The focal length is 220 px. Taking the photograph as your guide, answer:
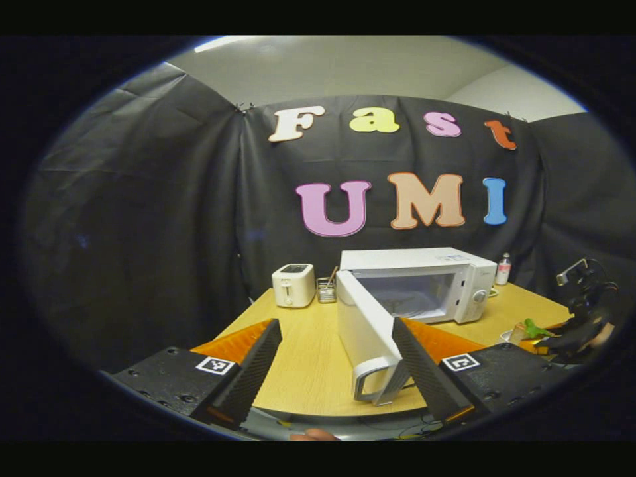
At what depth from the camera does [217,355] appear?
83 mm

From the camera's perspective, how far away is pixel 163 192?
22.86 inches

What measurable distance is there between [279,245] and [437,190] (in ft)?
2.466

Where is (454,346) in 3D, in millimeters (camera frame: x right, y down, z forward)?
(74, 67, 83)

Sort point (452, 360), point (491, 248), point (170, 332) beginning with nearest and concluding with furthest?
point (452, 360)
point (170, 332)
point (491, 248)

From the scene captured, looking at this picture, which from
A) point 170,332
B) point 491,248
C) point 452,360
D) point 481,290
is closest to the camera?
point 452,360

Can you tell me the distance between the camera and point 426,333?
4.17 inches

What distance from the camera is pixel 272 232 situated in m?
0.895

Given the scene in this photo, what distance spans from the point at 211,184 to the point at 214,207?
116mm

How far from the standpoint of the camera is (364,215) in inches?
33.62

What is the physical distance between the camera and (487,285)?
0.408 m

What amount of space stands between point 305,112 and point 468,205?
91.8 cm

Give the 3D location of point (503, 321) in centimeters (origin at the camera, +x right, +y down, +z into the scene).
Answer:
(59.5, 30.5, 42.9)

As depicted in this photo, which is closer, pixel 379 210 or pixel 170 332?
pixel 170 332

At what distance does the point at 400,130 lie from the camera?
2.660ft

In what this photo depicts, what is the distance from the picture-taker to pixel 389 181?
0.836m

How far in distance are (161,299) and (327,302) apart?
25.04 inches

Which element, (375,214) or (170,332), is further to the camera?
(375,214)

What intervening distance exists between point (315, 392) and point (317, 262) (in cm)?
61.8

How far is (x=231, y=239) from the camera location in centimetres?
92.2

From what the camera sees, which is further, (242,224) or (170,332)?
(242,224)

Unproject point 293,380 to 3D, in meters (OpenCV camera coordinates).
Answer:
(-0.062, 0.347, 0.358)

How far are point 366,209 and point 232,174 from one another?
2.108 ft
